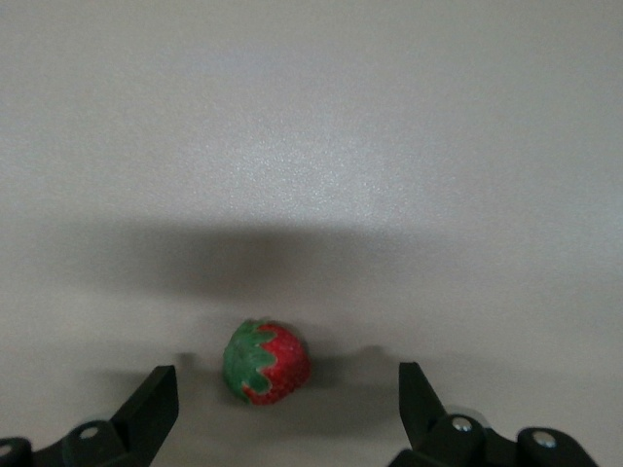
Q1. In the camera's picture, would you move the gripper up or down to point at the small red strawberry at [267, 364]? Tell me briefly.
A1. Up.

